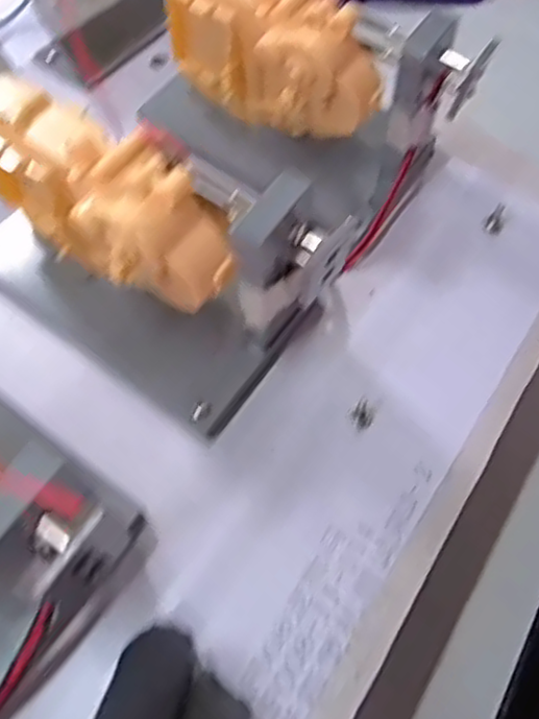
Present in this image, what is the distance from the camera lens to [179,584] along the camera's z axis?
9.82 inches

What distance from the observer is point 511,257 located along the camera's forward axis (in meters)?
0.294

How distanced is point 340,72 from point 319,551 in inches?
6.50

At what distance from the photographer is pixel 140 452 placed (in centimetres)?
26.4

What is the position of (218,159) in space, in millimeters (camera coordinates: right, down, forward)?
(-23, -88, 310)

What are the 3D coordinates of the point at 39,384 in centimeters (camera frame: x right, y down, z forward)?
(-8.2, 0.6, 27.4)

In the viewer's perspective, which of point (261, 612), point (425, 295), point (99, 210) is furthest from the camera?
point (425, 295)

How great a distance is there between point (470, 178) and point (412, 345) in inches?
3.47

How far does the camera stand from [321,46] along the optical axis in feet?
0.803

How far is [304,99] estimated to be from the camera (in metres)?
0.267

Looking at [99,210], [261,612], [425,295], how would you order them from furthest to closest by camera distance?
[425,295] → [261,612] → [99,210]

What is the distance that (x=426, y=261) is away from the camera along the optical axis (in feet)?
0.970

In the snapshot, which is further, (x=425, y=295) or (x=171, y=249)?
(x=425, y=295)

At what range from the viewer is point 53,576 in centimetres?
17.2

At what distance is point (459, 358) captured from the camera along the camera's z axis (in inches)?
10.85

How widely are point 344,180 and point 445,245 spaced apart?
51mm

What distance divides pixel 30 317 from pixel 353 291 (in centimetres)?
12.5

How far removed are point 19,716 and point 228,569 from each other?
0.068m

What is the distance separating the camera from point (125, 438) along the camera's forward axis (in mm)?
266

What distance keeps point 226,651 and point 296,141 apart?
0.192 metres

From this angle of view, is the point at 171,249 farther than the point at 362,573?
No

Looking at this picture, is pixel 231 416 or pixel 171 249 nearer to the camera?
pixel 171 249

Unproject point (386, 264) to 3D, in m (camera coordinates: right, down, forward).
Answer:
(0.048, -0.040, 0.294)
